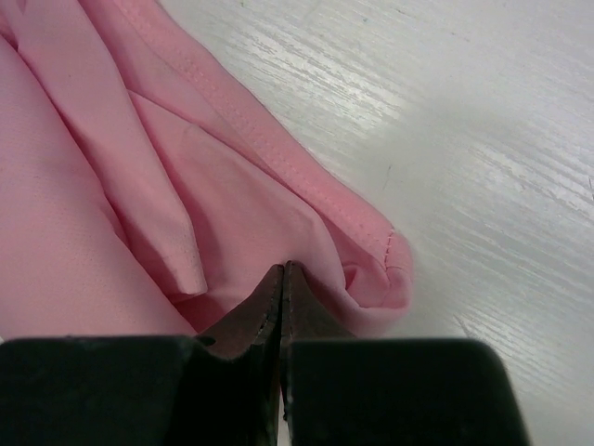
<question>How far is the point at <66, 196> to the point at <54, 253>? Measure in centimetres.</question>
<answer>Approx. 2.2 cm</answer>
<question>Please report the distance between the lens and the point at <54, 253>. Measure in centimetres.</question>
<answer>Approx. 13.7 cm</answer>
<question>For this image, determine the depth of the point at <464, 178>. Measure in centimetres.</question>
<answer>Approx. 12.5 cm</answer>
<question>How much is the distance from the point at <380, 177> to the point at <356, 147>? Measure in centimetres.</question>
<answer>Approx. 1.4 cm</answer>
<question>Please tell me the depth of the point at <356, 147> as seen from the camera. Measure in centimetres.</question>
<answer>Approx. 13.2 cm</answer>
